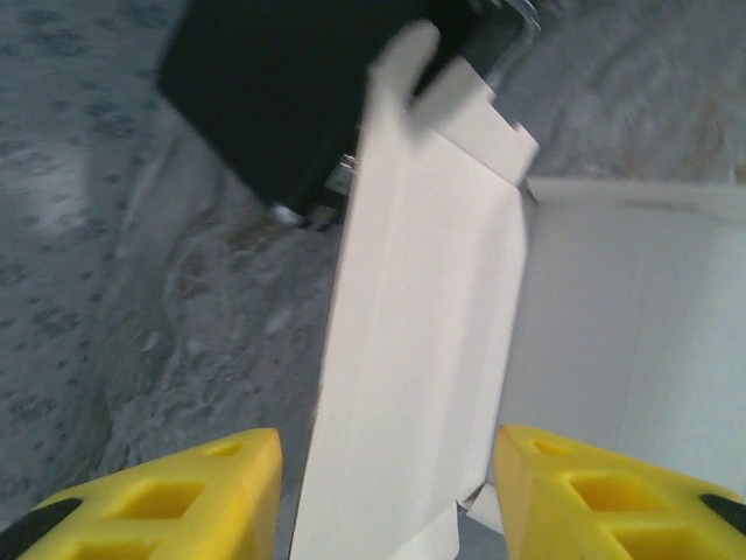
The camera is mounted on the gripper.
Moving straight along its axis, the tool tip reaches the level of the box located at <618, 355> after 5.8 inches.
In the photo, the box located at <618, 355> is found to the right of the gripper.
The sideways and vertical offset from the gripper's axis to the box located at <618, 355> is 5.3 inches right and 3.1 inches down.
